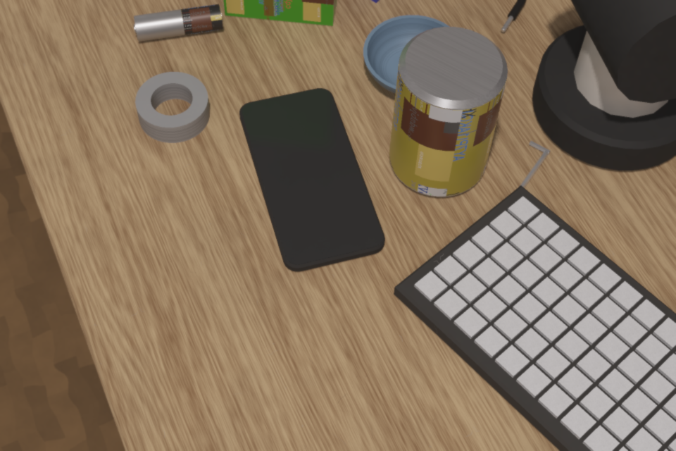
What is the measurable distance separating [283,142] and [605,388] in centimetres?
29.6

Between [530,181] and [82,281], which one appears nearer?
[82,281]

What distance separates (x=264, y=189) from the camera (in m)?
0.770

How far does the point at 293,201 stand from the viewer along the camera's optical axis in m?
0.764

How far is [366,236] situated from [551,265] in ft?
0.431

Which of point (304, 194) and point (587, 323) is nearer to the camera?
point (587, 323)

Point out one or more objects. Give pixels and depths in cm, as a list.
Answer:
- phone (310, 180): 77.5 cm
- battery (178, 22): 84.5 cm

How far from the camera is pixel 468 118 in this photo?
69.9 cm

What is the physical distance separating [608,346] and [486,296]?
0.285 ft

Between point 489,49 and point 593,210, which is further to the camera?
point 593,210

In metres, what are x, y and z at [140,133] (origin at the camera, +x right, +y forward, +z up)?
(-0.152, 0.805, 0.071)

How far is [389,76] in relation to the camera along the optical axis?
83.7 cm

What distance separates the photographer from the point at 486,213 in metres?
0.757

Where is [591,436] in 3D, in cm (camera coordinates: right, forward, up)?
(16.1, 66.1, -13.3)

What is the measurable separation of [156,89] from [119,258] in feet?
0.471

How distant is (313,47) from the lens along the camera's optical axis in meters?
0.858

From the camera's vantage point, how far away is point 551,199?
0.781 metres

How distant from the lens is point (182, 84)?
0.808 meters
